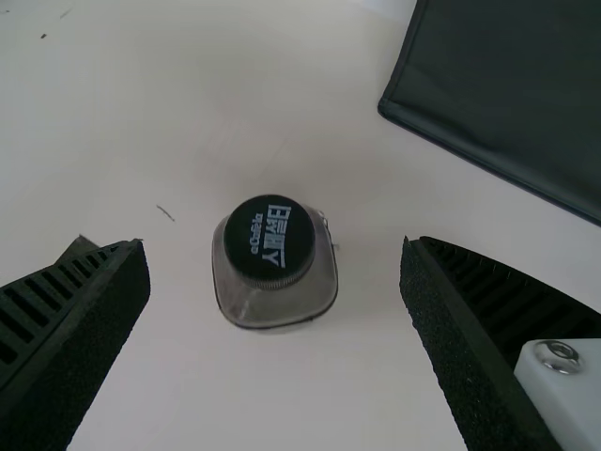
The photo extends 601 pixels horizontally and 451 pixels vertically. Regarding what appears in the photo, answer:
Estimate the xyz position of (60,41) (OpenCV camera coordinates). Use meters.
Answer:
(-0.251, -0.191, 0.380)

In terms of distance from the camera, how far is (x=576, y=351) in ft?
0.201

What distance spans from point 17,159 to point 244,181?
0.210 m

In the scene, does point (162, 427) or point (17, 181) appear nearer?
point (162, 427)

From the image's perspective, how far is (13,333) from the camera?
0.233ft

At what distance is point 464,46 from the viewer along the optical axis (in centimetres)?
26.5

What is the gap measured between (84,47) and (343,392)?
0.417 meters

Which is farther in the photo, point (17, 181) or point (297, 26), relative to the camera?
point (297, 26)

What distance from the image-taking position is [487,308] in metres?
0.080

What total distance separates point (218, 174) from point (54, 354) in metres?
0.281

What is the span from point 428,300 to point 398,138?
0.291 metres

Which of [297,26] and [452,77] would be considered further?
[297,26]

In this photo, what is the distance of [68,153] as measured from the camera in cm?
33.8

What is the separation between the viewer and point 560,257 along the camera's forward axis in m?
0.326

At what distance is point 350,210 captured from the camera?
0.331 meters

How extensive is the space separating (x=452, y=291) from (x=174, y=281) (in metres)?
0.261

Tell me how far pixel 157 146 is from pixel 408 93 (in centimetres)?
23.7

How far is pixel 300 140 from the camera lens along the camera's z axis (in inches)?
13.90

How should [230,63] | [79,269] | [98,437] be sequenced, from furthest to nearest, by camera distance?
[230,63] → [98,437] → [79,269]

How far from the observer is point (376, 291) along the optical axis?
30.8 centimetres

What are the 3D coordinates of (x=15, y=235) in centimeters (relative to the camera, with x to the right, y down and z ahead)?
(-24.4, 0.9, 31.1)

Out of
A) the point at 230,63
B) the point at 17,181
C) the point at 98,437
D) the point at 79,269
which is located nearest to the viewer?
the point at 79,269

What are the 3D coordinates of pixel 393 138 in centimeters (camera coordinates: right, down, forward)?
(9.0, -8.4, 35.8)
